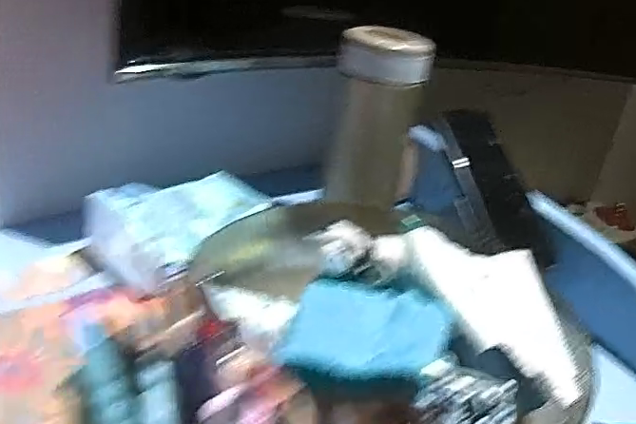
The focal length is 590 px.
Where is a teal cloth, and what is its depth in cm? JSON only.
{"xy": [369, 332], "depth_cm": 30.4}
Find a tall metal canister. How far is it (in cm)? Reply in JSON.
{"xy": [378, 123], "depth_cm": 44.6}
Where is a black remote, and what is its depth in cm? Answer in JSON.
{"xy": [493, 189], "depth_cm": 47.8}
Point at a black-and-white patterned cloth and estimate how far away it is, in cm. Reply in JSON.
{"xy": [463, 411], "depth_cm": 29.9}
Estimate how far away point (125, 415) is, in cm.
18.7
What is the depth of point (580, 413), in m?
0.310
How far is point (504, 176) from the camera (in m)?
0.495
